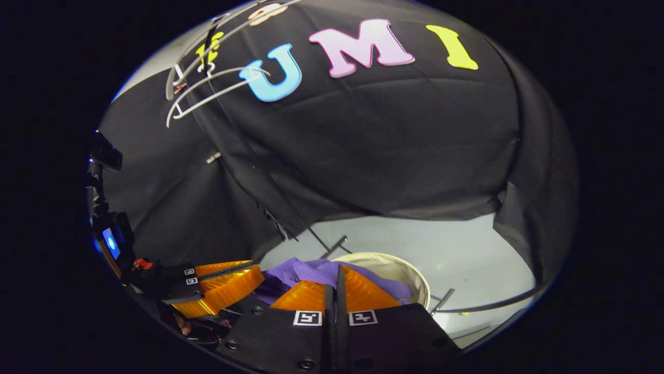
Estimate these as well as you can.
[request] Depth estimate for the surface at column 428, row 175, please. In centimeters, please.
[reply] 75.2 centimeters
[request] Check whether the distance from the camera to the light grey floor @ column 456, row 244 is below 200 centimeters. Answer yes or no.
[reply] yes
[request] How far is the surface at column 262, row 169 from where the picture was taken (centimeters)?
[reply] 86.9 centimeters
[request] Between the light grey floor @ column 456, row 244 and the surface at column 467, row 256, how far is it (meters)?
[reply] 0.125 meters
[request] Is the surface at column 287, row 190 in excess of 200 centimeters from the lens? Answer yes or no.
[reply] no
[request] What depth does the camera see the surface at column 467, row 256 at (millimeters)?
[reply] 690 millimeters
